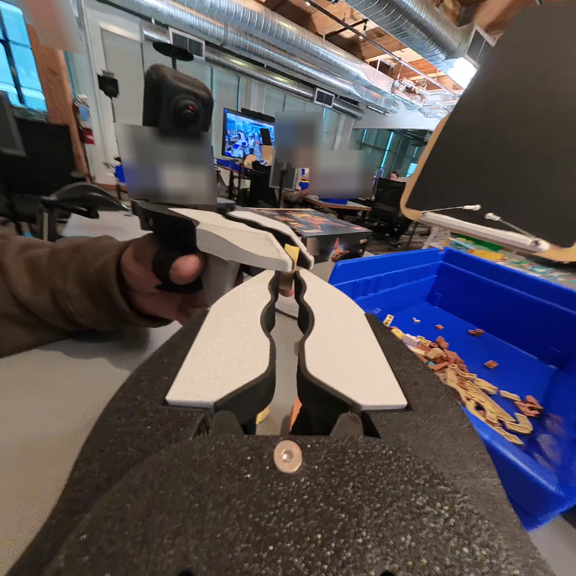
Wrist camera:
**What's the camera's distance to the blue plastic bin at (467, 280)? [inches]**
roughly 15 inches

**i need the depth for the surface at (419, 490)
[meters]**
roughly 0.05 meters

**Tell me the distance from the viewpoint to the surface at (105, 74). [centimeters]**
roughly 388 centimeters

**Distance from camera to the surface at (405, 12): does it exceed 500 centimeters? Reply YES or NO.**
NO

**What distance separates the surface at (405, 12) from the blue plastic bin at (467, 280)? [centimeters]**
roughly 376 centimeters

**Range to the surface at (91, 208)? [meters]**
roughly 0.50 meters

